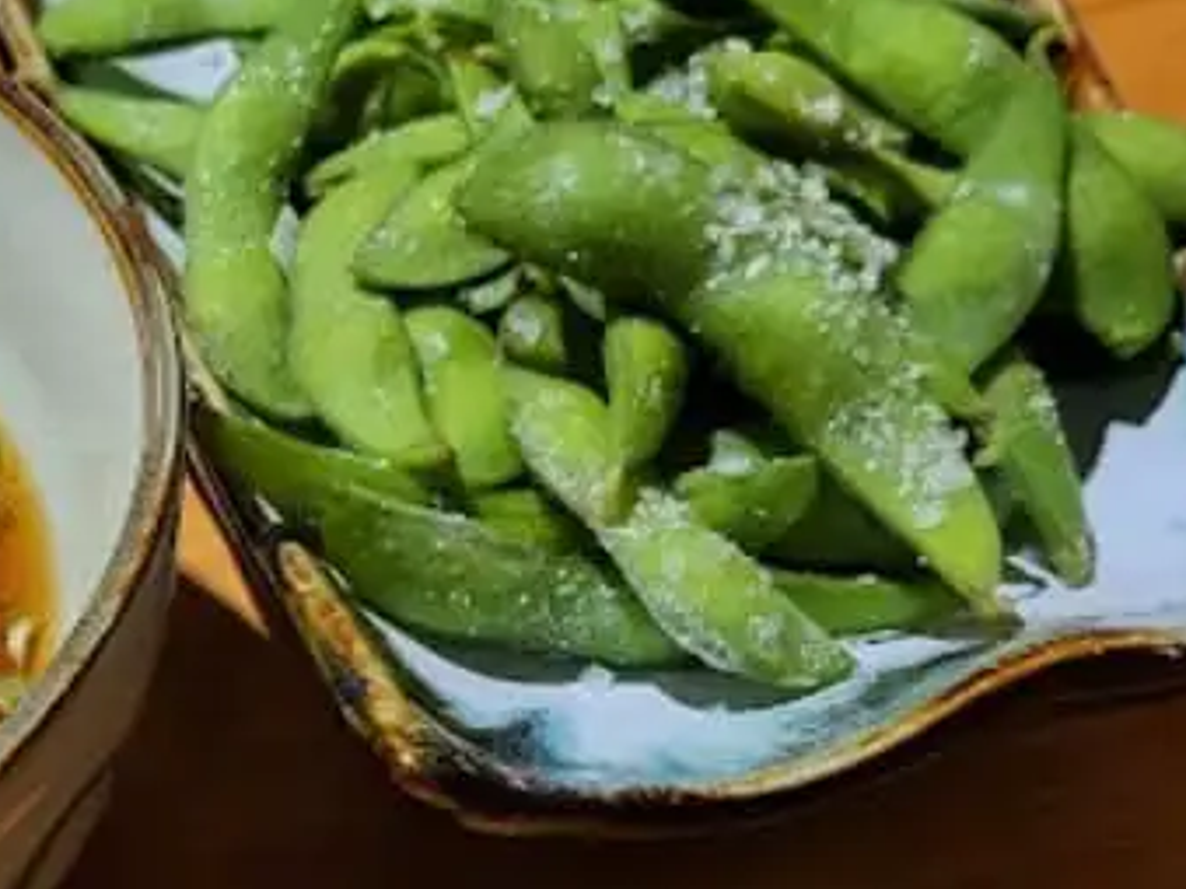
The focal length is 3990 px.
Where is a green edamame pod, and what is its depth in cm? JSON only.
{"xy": [750, 316], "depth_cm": 43.3}
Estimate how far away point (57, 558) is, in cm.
44.3
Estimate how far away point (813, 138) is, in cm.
46.4
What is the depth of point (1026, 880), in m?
0.42
